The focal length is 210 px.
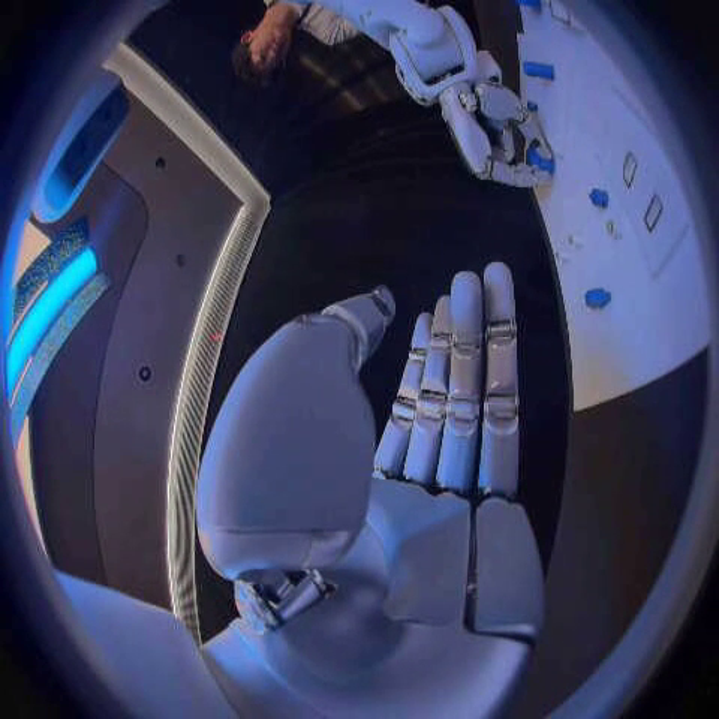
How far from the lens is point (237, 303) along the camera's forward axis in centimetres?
122.6

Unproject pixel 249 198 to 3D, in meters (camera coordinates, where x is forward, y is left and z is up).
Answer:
(1.234, 0.875, 0.981)

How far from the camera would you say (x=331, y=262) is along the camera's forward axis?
2.786ft

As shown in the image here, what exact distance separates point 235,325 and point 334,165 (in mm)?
1034

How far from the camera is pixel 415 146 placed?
2.534 ft

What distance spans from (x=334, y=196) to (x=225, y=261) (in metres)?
0.826

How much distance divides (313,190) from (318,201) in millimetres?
136

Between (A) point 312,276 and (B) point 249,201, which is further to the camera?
(B) point 249,201

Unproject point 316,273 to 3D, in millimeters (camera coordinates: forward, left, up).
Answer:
(880, 213, 309)

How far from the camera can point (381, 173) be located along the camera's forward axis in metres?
0.839

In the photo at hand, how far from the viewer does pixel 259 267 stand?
117.5 centimetres

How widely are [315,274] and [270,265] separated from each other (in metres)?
0.435

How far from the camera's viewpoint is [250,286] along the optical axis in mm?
1176

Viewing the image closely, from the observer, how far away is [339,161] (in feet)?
3.409

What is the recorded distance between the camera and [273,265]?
3.583 feet

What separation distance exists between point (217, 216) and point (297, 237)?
0.651 metres

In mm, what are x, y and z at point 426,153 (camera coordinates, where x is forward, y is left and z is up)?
(736, -291, 762)

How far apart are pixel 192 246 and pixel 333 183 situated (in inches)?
36.33

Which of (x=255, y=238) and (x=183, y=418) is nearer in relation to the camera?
(x=183, y=418)

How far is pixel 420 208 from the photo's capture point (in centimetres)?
69.4
